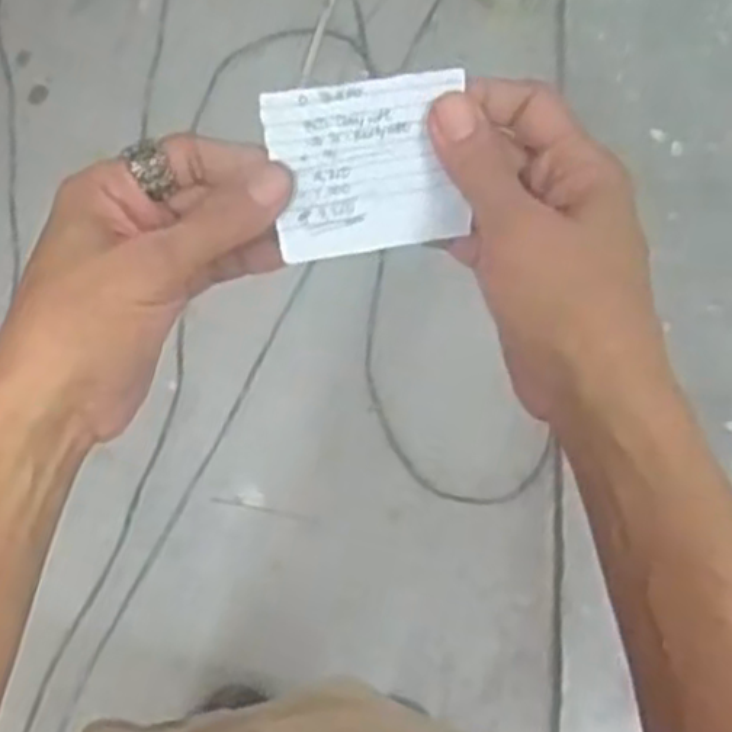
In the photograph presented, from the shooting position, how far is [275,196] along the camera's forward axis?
0.37 metres

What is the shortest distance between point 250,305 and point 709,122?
84.8 cm

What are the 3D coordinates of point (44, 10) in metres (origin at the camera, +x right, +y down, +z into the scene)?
(-0.621, -0.685, 1.846)

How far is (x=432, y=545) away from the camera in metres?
1.54

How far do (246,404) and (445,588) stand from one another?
421 millimetres

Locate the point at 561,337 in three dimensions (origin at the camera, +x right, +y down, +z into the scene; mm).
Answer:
(70, -10, 356)

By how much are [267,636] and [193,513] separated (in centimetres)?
21.8

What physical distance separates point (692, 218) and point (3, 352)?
1.52m

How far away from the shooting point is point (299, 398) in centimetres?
156.0

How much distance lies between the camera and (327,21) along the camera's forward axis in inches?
72.07

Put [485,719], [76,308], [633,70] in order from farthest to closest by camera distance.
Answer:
1. [633,70]
2. [485,719]
3. [76,308]

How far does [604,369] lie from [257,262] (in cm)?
16.3

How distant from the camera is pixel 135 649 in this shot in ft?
4.81

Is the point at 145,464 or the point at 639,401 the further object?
the point at 145,464

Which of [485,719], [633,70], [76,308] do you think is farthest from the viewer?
[633,70]

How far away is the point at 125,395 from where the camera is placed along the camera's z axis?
36.6 centimetres

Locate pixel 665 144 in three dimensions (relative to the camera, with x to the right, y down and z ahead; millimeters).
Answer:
(510, -377, 1682)

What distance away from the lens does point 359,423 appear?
1558mm

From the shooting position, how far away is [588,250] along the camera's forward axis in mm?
345

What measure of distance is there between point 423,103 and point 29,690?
131.7cm

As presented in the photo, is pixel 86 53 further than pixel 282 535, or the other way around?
pixel 86 53

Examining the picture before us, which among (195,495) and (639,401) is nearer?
(639,401)

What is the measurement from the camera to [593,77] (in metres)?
1.74
